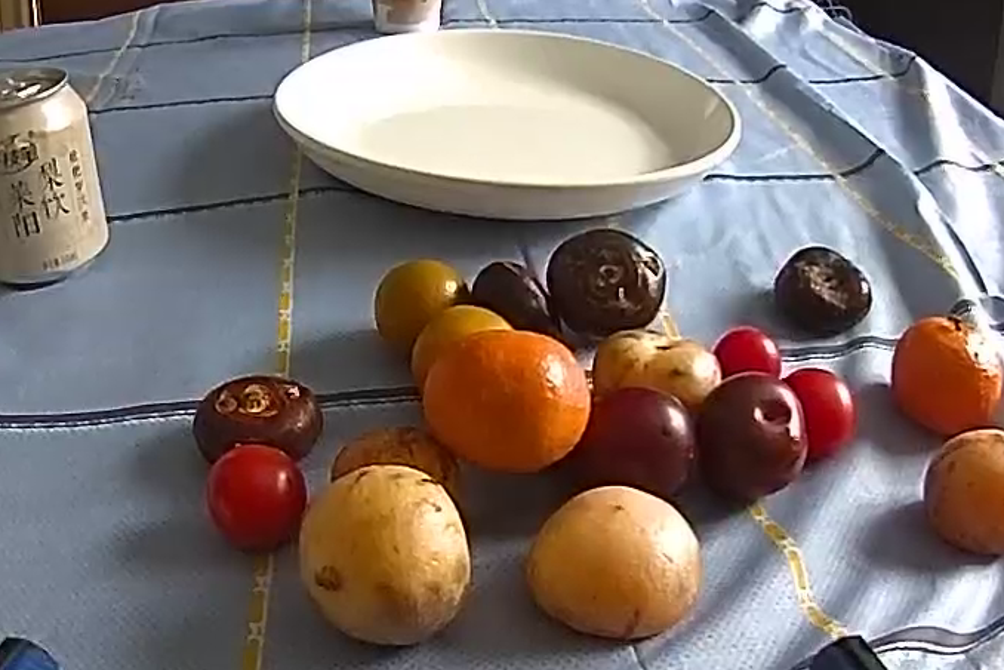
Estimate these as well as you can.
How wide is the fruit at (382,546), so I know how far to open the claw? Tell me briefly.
Looks like 4.2 cm.

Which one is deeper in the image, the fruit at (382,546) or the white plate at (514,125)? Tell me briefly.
The white plate is further.

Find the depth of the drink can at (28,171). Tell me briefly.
The drink can at (28,171) sits about 36.0 cm away.

